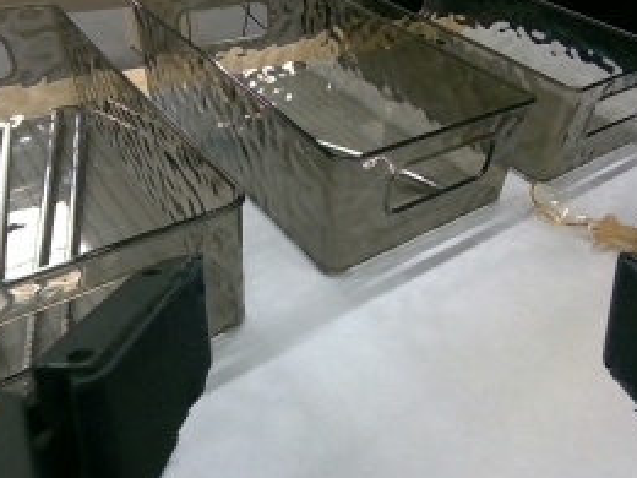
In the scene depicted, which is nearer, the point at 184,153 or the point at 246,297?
the point at 184,153

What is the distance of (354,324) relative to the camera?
27.1 centimetres

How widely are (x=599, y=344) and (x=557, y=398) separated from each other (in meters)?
0.047

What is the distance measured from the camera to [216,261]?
0.229 metres

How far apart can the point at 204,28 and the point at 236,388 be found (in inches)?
12.63

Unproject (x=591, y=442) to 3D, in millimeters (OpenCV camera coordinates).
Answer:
(121, 90, 223)

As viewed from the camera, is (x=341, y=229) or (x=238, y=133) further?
(x=238, y=133)

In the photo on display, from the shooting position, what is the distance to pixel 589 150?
1.286ft

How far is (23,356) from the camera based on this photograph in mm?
243

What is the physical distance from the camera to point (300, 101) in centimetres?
45.4

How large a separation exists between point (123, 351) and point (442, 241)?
0.273 meters

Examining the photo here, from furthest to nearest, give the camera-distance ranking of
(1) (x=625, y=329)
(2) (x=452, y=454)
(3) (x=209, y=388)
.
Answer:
(3) (x=209, y=388)
(2) (x=452, y=454)
(1) (x=625, y=329)

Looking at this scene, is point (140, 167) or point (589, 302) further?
point (140, 167)

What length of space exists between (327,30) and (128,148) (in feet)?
0.719

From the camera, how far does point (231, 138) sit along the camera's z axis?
1.106ft

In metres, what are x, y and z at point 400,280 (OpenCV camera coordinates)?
(0.047, 0.024, 0.297)

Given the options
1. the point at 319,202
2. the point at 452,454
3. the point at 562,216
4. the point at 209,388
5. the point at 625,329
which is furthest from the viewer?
the point at 562,216

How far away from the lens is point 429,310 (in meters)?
0.280

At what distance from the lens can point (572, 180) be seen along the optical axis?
0.387 metres

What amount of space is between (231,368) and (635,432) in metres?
0.187

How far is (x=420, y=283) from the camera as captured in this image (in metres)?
0.296

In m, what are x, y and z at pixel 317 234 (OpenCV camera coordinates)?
(0.000, -0.003, 0.287)

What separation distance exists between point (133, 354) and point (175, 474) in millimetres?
158
